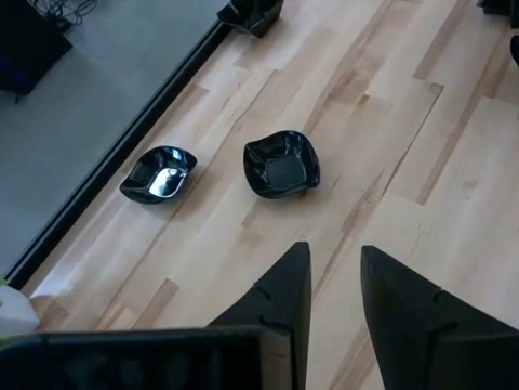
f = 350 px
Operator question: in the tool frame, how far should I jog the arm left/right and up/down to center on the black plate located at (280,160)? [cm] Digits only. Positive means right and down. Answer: -4.3, 4.6
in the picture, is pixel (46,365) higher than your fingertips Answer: no
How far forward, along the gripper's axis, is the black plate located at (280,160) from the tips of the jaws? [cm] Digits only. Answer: 31.4
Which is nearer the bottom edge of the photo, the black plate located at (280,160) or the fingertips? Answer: the fingertips
